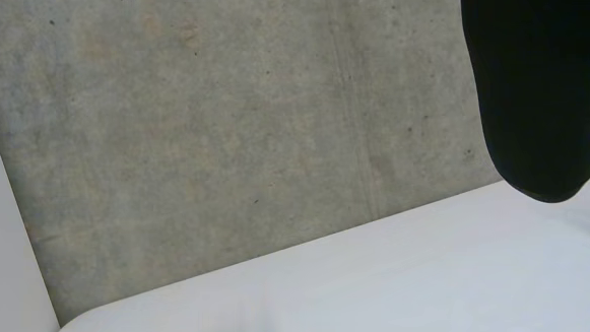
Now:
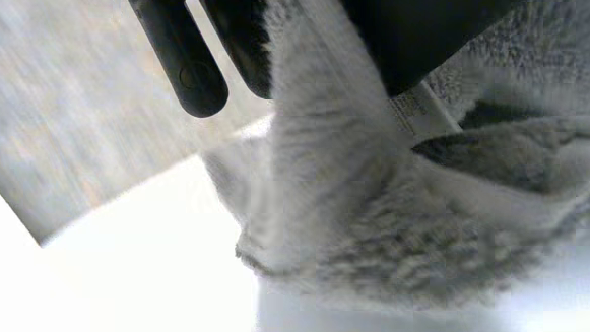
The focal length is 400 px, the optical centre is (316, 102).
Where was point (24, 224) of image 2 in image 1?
[52, 303]
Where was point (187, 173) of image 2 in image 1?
[198, 299]
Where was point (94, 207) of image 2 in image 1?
[112, 300]
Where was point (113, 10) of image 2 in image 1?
[172, 144]
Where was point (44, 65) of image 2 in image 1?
[106, 177]
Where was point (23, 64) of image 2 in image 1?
[91, 174]
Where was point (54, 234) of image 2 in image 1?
[73, 317]
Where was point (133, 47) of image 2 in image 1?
[180, 175]
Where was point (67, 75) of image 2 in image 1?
[122, 188]
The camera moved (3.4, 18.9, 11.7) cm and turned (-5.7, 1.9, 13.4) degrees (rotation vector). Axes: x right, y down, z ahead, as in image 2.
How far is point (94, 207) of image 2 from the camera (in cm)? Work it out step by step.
Match in image 1: (112, 300)
Lens distortion: small
With the camera's turn undone = (112, 300) rotated by (5.7, -1.9, -13.4) degrees = (151, 297)
Disparity in y = 297 - 207 = 90 px
Pixels from centre = 297 - 102 = 195 px
Depth = (focal length · move down - pixels from centre · move ahead) / disparity = (400 · 18.9 - 195 · 11.7) / 90 = (7560 - 2281.5) / 90 = 5278.5 / 90 = 58.6 cm
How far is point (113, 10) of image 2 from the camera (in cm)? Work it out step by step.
Match in image 1: (172, 144)
Lens distortion: small
With the camera's turn undone = (172, 144) rotated by (5.7, -1.9, -13.4) degrees = (168, 138)
Disparity in y = 138 - 10 = 128 px
Pixels from centre = 138 - 102 = 36 px
Depth = (focal length · move down - pixels from centre · move ahead) / disparity = (400 · 18.9 - 36 · 11.7) / 128 = (7560 - 421.2) / 128 = 7138.8 / 128 = 55.8 cm
